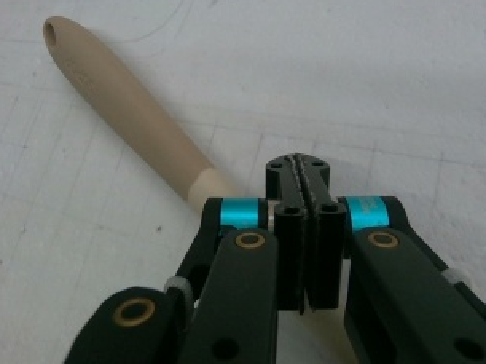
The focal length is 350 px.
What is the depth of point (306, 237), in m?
0.07
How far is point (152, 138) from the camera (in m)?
0.13
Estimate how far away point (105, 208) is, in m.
0.14
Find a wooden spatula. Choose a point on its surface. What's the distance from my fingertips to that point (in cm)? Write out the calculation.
Where the fingertips would meet: at (286, 191), depth ≈ 11.2 cm
Wooden spatula: at (126, 101), depth ≈ 13.0 cm
Forward = object depth − fingertip depth = 13.0 − 11.2 = 1.8 cm
Right of the fingertips ≈ -5.9 cm
Down from the fingertips ≈ -3.3 cm
Distance = √(forward² + right² + down²) = √(1.8² + (-5.9)² + (-3.3)²) = 7.0 cm
